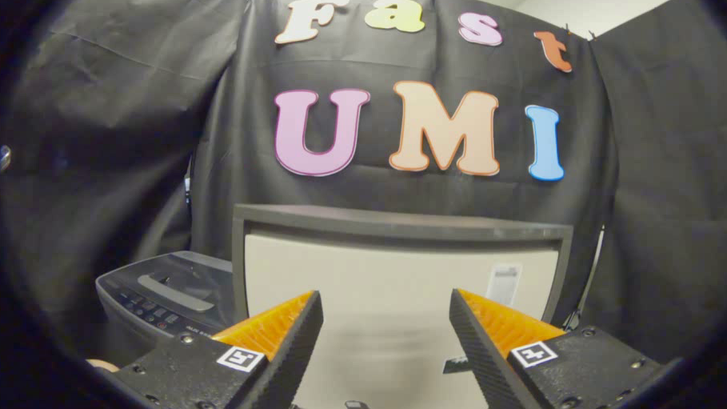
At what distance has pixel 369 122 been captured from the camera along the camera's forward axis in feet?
1.060

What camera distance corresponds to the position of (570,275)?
30.3 centimetres

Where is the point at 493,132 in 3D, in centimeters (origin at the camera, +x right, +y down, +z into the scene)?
(17.0, -10.7, 30.1)

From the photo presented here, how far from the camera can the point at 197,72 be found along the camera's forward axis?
304 mm

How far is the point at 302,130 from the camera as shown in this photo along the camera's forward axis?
32.8 cm

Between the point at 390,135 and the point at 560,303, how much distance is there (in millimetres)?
408

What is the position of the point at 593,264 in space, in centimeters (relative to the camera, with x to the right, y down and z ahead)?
(37.3, 12.6, 29.9)

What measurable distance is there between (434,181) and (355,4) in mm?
371

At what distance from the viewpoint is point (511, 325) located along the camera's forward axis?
0.092 meters

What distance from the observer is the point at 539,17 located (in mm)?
299

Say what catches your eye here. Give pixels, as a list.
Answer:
- pale upright panel [393, 304]

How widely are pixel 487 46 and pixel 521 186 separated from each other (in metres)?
0.254

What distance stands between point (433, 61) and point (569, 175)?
27.4cm

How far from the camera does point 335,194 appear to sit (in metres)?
0.332

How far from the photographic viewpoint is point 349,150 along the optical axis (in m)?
0.325
